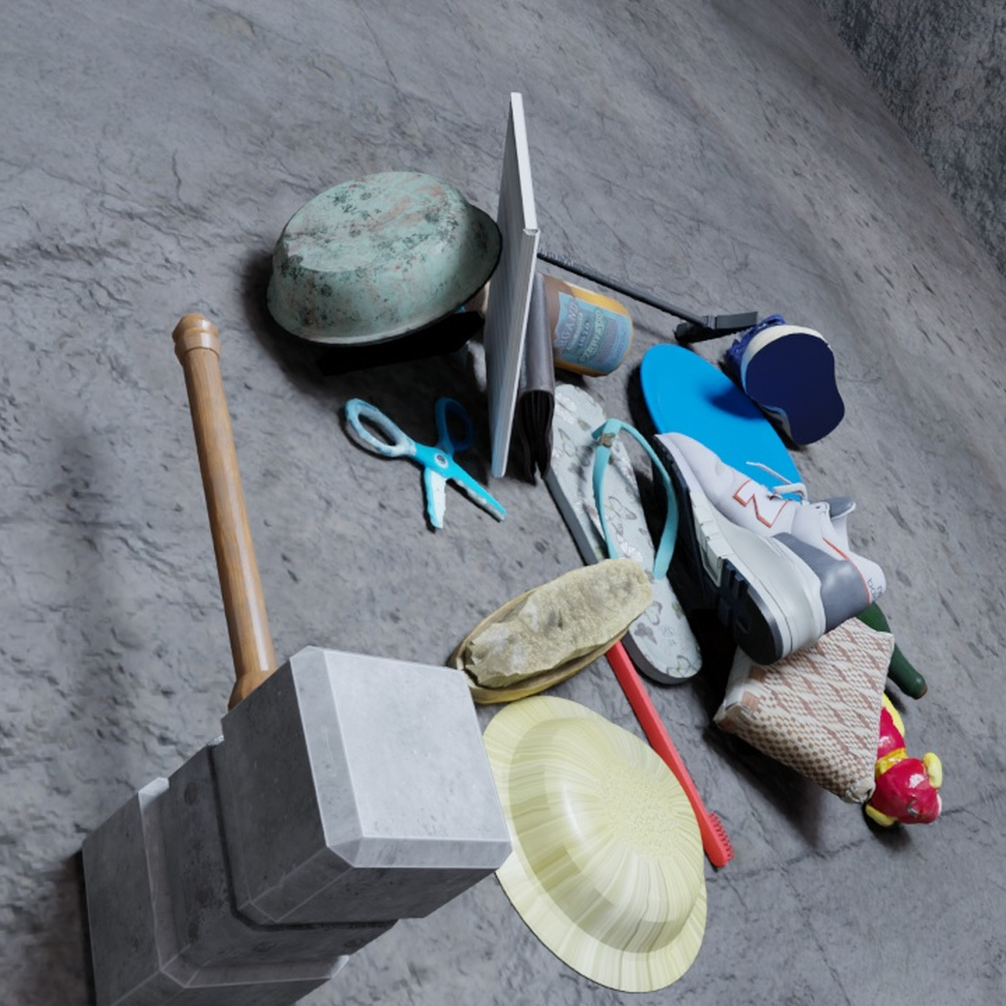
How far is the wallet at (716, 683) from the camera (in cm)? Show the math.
Edges: (703, 609), (741, 761)
Real size across the view ~ 11.9 cm
Size in the image = sqrt((741 - 703)**2 + (761 - 609)**2) = 157 px
Focal length ~ 1280 px
Depth = focal length * real size / size in the image = 1280 * 11.9 / 157 = 97.0 cm
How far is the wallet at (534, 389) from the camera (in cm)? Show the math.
Edges: (543, 276), (527, 479)
Real size across the view ~ 14.3 cm
Size in the image = sqrt((543 - 527)**2 + (479 - 276)**2) = 204 px
Depth = focal length * real size / size in the image = 1280 * 14.3 / 204 = 89.7 cm
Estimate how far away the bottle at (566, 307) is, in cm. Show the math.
Edges: (478, 293), (629, 349)
Real size across the view ~ 12.8 cm
Size in the image = sqrt((629 - 478)**2 + (349 - 293)**2) = 161 px
Depth = focal length * real size / size in the image = 1280 * 12.8 / 161 = 101.8 cm
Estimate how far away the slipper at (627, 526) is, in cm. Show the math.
Edges: (556, 387), (697, 675)
Real size across the view ~ 23.7 cm
Size in the image = sqrt((697 - 556)**2 + (675 - 387)**2) = 321 px
Depth = focal length * real size / size in the image = 1280 * 23.7 / 321 = 94.5 cm
